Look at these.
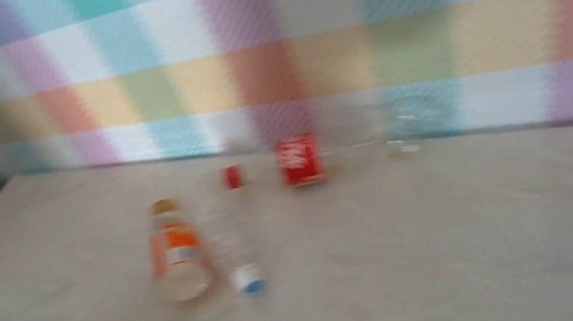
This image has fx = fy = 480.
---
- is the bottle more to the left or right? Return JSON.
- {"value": "left"}
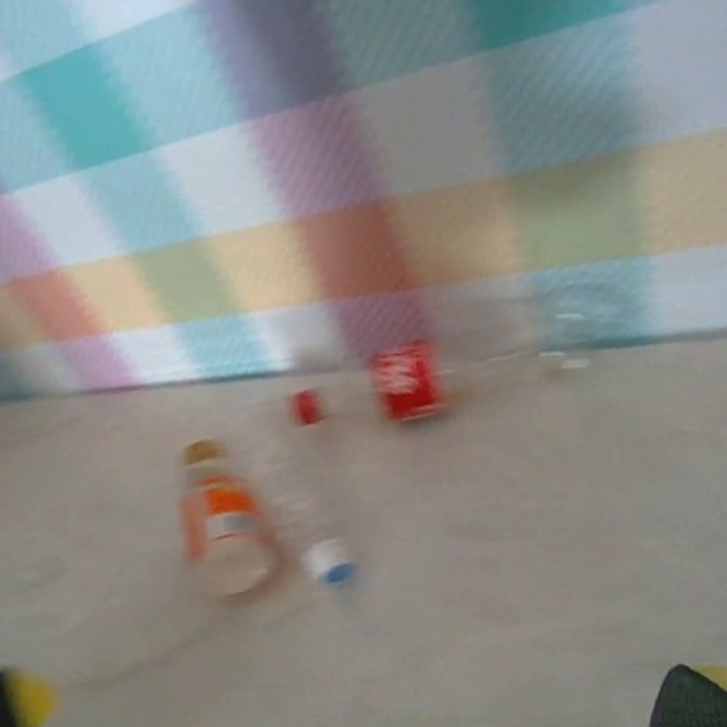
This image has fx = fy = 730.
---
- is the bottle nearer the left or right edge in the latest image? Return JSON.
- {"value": "left"}
